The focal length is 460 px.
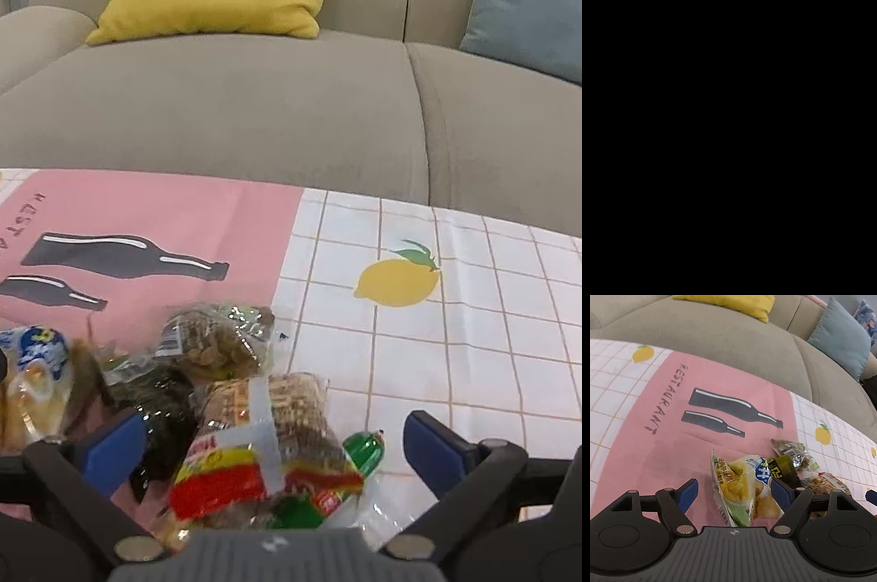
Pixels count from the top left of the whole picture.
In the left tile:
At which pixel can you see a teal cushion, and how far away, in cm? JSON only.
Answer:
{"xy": [567, 2], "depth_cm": 65.4}

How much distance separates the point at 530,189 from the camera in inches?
17.02

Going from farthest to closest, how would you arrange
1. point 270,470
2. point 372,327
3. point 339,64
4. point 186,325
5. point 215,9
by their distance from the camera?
point 215,9
point 339,64
point 372,327
point 186,325
point 270,470

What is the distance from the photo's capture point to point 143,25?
70.9 cm

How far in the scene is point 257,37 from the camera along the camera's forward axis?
69.1 centimetres

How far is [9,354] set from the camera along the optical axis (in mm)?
200

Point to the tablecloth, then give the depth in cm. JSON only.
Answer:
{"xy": [499, 322], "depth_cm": 29.8}

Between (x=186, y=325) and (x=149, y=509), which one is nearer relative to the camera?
(x=149, y=509)

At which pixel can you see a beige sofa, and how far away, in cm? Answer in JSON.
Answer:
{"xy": [284, 94], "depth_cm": 53.6}

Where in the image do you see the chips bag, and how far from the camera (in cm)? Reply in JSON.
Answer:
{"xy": [30, 384], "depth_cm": 19.1}

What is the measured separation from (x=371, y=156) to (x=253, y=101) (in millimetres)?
166

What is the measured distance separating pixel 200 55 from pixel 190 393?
57.7 centimetres

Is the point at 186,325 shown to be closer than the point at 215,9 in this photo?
Yes

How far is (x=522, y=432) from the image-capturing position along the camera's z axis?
238mm

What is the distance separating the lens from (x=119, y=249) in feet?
1.104

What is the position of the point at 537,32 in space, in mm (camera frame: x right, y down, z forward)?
(480, -503, 697)

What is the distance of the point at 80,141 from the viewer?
0.469m

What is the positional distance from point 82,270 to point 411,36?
2.846 feet

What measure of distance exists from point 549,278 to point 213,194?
11.57 inches

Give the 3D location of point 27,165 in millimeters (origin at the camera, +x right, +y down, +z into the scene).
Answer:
(-293, -143, 443)

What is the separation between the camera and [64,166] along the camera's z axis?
438mm
